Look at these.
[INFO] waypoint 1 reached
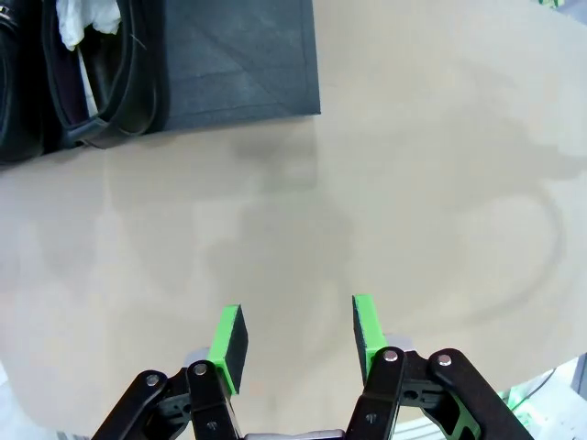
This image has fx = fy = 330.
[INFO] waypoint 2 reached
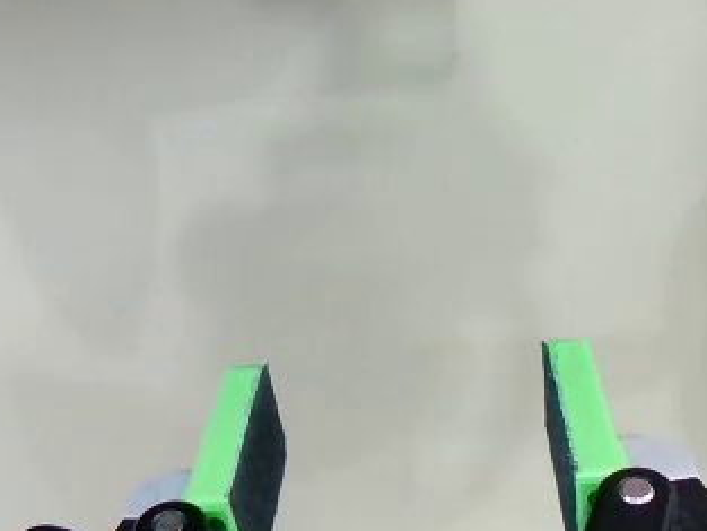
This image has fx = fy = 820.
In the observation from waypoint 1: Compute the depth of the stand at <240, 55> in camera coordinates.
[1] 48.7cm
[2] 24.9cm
[2]
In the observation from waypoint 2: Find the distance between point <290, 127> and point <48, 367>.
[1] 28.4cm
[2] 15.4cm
[2]
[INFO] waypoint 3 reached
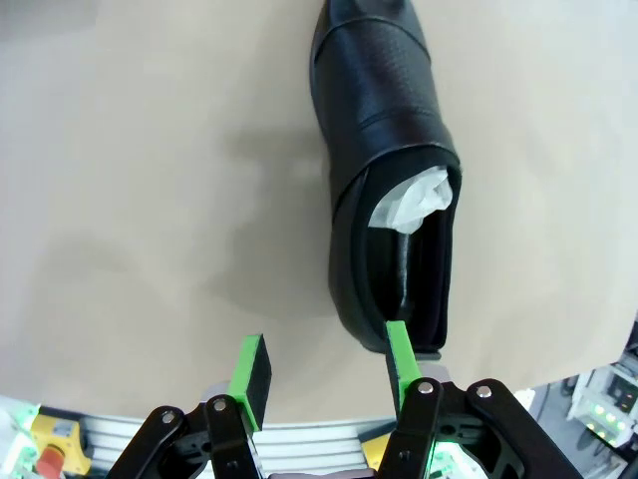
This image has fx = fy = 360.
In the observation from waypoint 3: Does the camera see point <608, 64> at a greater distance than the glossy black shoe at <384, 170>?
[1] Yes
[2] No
[1]
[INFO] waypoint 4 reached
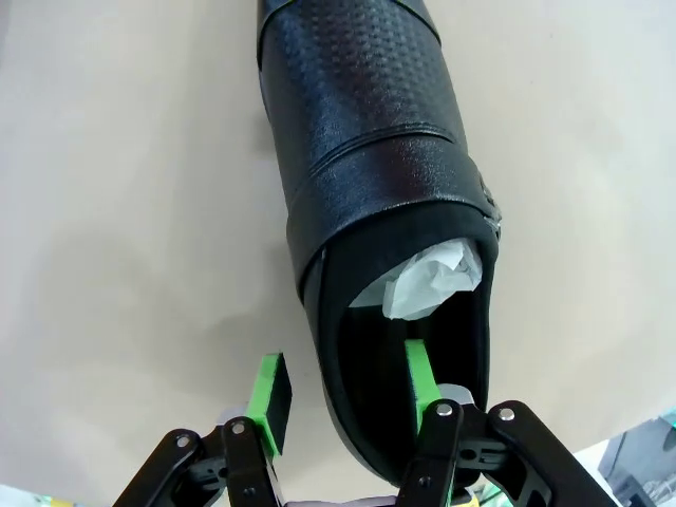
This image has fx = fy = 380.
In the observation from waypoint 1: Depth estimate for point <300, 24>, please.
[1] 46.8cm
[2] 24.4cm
[2]
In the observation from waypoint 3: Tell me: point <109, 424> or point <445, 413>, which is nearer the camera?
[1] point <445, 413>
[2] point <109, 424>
[1]
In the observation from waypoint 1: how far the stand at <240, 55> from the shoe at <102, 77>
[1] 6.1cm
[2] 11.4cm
[2]
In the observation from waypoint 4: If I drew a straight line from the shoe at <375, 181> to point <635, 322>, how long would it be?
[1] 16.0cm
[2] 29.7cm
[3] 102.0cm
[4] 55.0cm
[2]
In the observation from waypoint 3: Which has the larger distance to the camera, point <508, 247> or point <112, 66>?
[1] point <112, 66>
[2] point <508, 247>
[2]
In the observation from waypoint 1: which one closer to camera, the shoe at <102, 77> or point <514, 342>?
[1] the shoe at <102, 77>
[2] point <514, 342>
[1]
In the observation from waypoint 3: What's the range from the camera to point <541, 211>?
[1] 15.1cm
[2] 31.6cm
[2]
